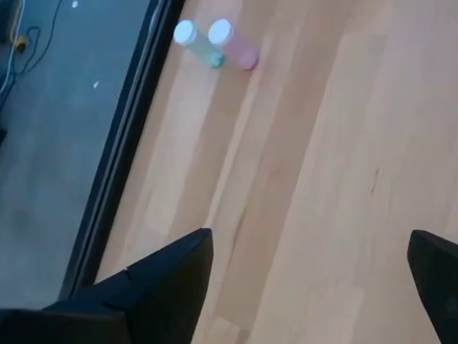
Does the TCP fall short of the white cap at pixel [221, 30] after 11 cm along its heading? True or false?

True.

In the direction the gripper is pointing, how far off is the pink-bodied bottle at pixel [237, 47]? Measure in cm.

28.9 cm.

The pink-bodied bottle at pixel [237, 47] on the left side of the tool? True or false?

True.

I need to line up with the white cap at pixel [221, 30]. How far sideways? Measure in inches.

Left: 2.7 in.

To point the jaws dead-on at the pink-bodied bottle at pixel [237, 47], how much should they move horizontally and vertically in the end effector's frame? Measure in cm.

Left: 5.5 cm, up: 7.7 cm.

